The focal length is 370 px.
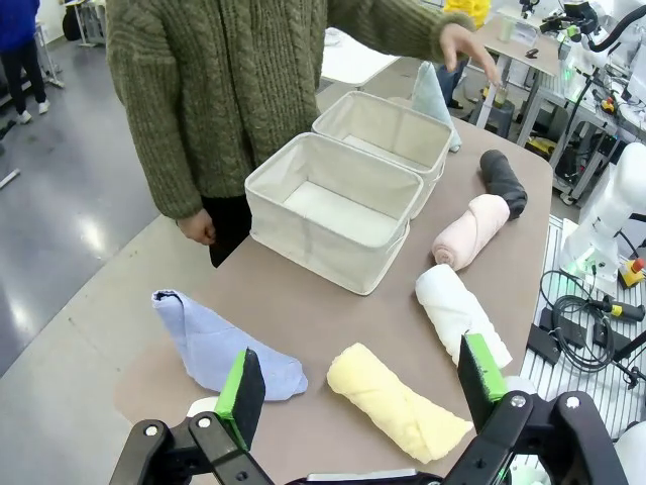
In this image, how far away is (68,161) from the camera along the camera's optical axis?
224.3cm

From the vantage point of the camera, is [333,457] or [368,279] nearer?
[333,457]

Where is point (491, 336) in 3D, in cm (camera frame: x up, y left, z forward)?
(-14.6, -27.6, 54.1)

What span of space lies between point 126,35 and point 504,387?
608 millimetres

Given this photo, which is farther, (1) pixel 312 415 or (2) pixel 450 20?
(2) pixel 450 20

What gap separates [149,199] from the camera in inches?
80.03

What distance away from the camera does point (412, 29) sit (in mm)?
619

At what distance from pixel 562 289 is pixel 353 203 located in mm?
652

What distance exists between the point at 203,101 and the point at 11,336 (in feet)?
5.862

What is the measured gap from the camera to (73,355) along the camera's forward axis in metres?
1.383

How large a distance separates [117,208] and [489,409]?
7.504 feet

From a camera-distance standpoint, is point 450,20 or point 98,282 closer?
point 450,20

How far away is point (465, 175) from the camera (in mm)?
912

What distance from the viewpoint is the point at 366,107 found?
0.886 m

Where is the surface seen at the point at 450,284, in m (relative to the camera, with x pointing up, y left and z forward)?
(-0.064, -0.223, 0.604)

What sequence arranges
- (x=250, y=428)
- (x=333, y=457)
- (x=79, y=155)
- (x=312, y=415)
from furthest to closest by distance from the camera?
(x=79, y=155) > (x=312, y=415) > (x=333, y=457) > (x=250, y=428)

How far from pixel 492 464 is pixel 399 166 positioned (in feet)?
2.207

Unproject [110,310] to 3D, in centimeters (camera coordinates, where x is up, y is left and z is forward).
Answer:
(-30.5, 101.6, 154.7)

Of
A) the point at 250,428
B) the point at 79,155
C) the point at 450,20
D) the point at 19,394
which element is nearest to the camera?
the point at 250,428

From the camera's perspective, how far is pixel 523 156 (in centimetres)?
100.2

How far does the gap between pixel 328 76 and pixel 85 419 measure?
5.629 ft

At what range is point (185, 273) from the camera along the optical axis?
1.718 m

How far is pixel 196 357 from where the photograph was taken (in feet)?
1.556
